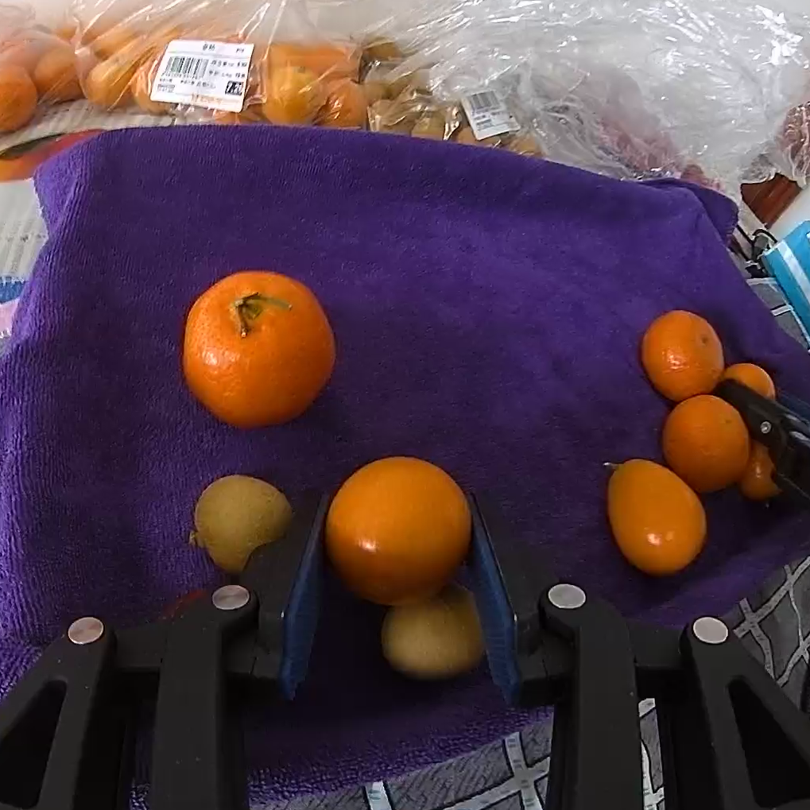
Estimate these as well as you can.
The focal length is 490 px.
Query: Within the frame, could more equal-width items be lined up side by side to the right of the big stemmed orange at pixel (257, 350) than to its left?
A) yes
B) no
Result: A)
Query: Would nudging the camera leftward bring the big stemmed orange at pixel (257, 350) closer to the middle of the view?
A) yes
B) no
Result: A)
